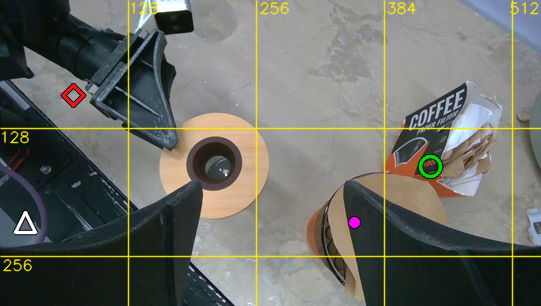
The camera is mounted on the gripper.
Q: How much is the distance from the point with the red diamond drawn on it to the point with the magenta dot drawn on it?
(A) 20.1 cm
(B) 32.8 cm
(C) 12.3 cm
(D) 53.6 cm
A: (D)
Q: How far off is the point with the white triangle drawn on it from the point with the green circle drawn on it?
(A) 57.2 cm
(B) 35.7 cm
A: (A)
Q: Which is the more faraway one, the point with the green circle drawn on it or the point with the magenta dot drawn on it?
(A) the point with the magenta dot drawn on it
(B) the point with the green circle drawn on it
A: (B)
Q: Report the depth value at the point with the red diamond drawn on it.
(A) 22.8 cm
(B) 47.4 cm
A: (B)
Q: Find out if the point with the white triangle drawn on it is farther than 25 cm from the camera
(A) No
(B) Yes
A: (B)
